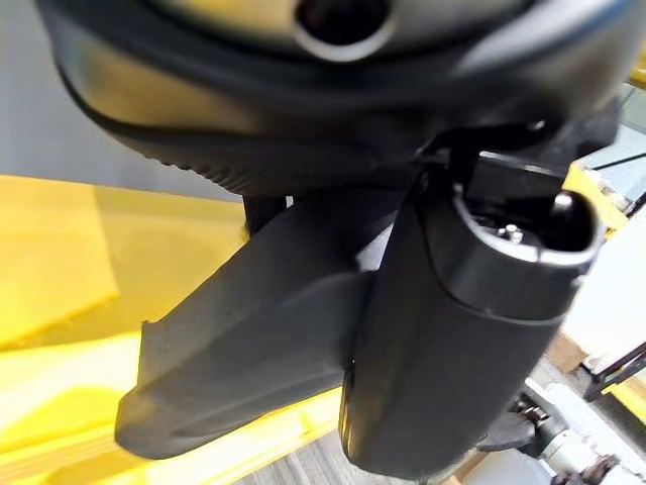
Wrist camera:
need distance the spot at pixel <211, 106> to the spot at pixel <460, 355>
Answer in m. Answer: 0.069
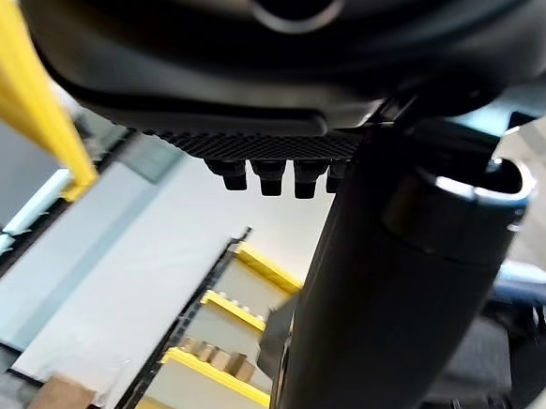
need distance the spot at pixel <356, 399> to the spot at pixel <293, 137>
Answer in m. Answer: 0.068
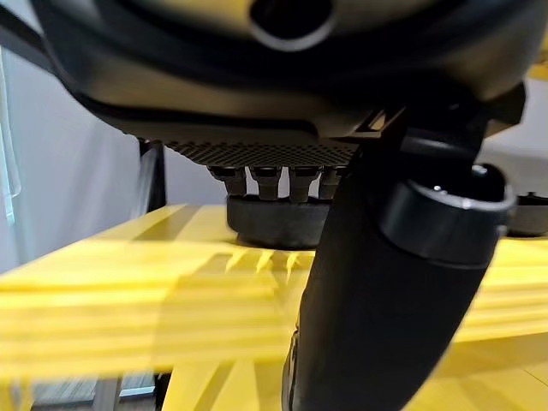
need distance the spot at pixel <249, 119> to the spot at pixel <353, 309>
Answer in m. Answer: 0.053
